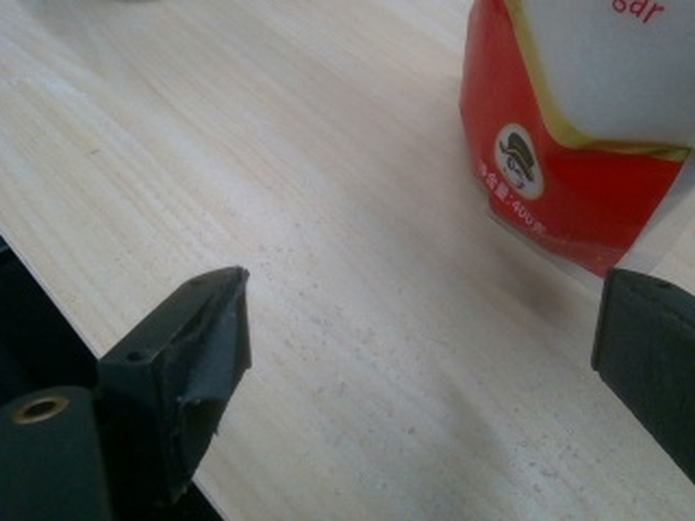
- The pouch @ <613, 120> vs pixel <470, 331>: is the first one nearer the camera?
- Yep
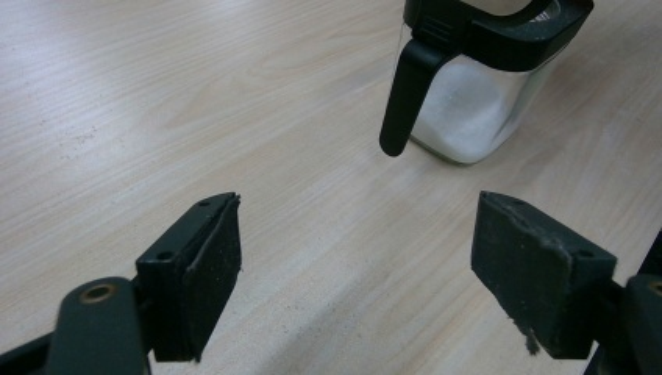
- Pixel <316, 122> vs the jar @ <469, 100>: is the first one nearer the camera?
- Nope
